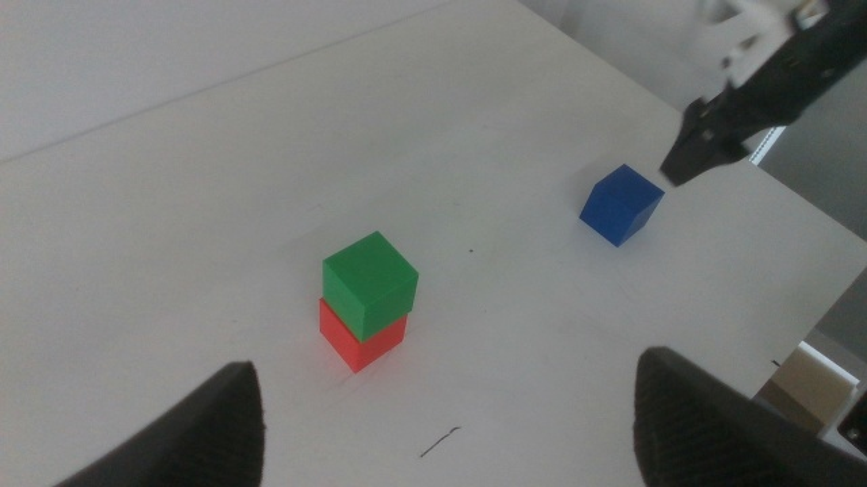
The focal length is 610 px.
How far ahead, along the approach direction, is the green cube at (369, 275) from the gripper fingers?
30.1 centimeters
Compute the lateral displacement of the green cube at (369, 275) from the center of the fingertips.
Left: 5.0 centimeters
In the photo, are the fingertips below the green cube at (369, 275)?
Yes
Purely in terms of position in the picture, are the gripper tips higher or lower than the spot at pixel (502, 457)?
Higher
